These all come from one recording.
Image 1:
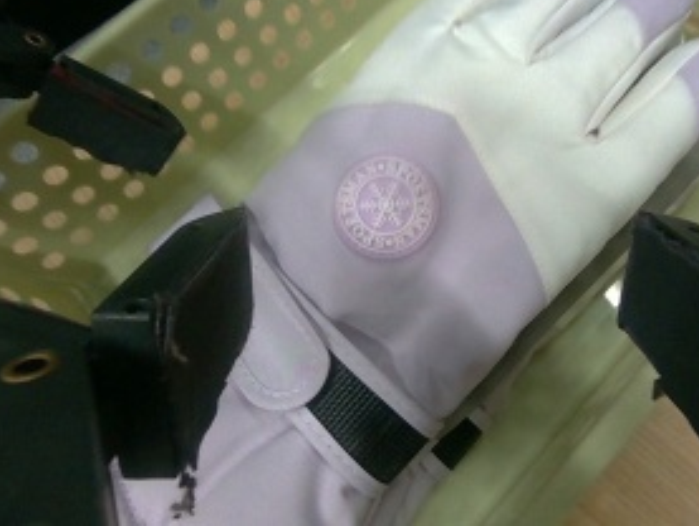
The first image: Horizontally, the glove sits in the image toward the right.
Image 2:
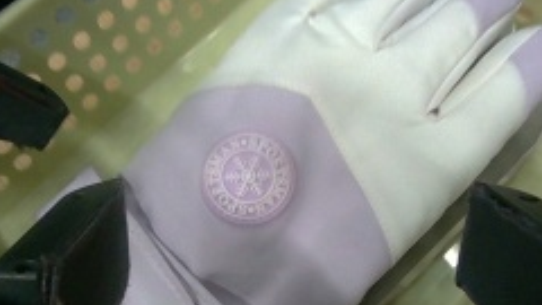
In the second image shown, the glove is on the right.
